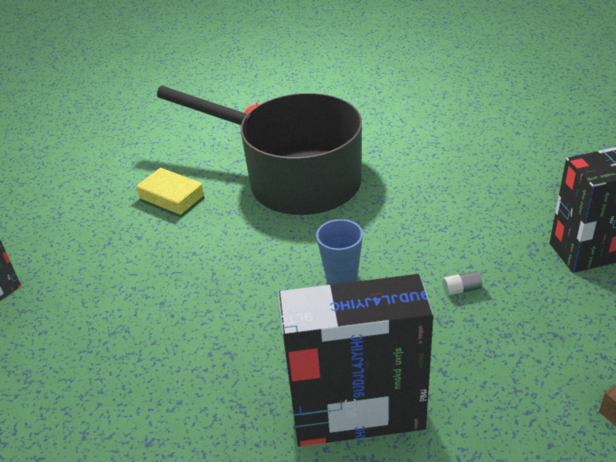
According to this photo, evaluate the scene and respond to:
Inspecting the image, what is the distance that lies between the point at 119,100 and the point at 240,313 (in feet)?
2.293

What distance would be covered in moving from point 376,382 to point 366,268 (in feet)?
1.013

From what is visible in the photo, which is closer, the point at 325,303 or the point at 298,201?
the point at 325,303

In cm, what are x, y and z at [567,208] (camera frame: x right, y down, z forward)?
(36.6, -3.2, 101.6)

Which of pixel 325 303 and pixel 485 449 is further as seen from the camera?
pixel 485 449

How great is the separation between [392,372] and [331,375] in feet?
0.219

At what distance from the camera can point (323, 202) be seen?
1.175 metres

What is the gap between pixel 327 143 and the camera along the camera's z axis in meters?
1.312

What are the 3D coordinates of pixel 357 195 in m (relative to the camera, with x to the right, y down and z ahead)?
(0.084, -0.059, 1.216)

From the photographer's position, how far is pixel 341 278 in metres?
1.033

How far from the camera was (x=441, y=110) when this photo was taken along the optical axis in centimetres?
140.5

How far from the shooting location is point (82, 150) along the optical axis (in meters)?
1.382

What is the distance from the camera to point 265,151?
1.295 meters

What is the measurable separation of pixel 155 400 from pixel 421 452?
13.34 inches

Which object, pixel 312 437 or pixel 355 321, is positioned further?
pixel 312 437

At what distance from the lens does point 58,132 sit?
1.438 meters

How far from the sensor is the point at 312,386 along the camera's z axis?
78.4cm

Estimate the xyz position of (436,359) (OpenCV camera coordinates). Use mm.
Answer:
(168, 167, 940)

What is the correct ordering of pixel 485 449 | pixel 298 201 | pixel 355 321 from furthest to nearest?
pixel 298 201, pixel 485 449, pixel 355 321

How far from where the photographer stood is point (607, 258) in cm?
104.0

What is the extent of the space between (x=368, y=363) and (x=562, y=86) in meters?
0.914

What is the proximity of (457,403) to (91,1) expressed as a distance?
1549 millimetres

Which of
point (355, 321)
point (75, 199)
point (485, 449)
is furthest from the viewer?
point (75, 199)
